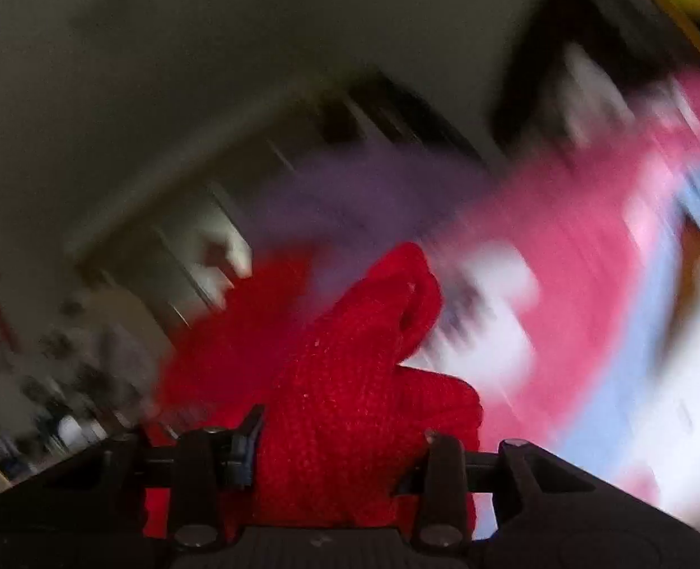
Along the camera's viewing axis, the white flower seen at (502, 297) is 0.39 metres out.
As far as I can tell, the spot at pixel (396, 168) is 1.18 metres from the camera.
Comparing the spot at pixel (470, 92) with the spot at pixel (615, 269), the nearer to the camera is the spot at pixel (615, 269).
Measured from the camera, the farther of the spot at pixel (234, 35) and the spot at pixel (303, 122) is the spot at pixel (303, 122).
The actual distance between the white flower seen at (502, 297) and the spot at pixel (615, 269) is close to 0.16 metres.
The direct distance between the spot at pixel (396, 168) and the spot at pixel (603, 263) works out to 0.84 metres.
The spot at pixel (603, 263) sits 0.41 metres from the camera.
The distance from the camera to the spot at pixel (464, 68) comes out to 2.33 metres.
